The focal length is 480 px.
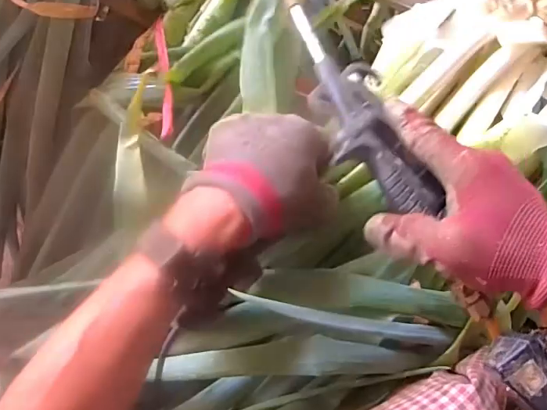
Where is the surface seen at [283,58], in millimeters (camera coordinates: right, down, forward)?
(12, -143, 455)

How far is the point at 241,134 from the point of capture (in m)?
0.329

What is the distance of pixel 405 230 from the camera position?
284 millimetres

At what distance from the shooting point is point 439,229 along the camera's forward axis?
10.53 inches

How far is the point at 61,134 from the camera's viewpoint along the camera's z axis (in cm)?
43.4

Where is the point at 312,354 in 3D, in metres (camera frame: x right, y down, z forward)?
(0.029, 0.105, 0.325)

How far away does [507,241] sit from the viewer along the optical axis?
9.75 inches

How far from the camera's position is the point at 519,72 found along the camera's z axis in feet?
1.363

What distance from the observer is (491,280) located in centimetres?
25.4

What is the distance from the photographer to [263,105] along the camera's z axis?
401mm

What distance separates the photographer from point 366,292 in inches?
13.57

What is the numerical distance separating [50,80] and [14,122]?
2.20 inches

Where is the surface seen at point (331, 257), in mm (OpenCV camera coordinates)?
(51, 47, 421)

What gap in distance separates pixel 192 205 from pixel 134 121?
0.439 ft
